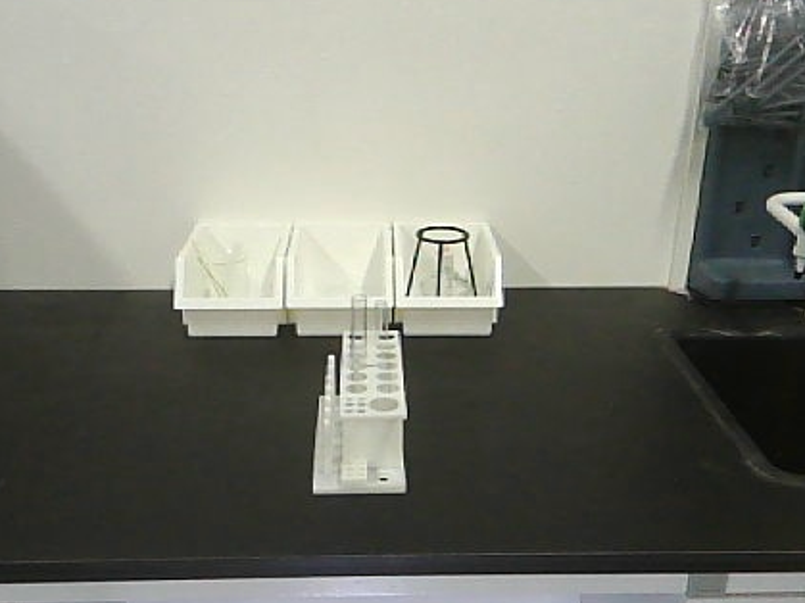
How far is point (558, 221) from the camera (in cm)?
152.6
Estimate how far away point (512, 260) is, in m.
1.540
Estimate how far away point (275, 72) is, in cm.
142.7
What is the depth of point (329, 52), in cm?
141.4
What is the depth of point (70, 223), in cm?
152.7
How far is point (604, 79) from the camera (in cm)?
144.7
